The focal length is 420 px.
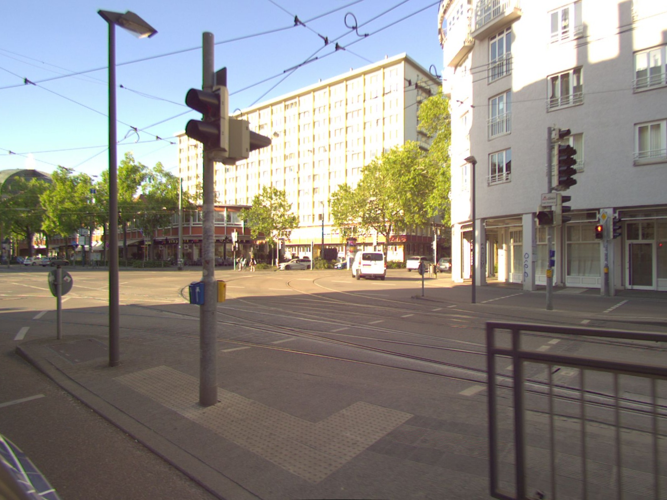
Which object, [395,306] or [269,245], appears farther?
[269,245]

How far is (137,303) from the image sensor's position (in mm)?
17054

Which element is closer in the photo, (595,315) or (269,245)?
(595,315)

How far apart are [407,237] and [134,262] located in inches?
1774

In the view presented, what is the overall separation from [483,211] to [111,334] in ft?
57.3

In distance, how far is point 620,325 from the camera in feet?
37.3

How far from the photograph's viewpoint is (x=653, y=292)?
17.6 m

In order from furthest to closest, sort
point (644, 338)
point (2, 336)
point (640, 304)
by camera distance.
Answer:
point (640, 304), point (2, 336), point (644, 338)

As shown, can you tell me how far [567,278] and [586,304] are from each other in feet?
8.17

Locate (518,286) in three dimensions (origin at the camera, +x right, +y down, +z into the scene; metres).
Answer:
(10.33, 1.98, 22.94)

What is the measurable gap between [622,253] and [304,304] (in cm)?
1434

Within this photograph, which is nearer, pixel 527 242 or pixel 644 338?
pixel 644 338

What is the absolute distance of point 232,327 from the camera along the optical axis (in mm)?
10517

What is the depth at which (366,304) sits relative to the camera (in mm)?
17202

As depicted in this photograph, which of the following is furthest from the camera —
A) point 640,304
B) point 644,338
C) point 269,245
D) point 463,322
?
point 269,245

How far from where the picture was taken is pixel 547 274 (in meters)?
21.2

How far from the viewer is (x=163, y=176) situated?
2094 inches

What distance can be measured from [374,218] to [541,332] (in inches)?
2054

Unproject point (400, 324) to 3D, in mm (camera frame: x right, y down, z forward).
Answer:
(1828, 1958, 11252)

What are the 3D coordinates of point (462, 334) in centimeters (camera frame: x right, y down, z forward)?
(292, 185, 931)

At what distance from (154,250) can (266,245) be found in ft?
65.6

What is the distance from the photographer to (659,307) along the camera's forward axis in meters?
16.5

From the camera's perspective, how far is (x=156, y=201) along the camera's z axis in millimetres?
52435
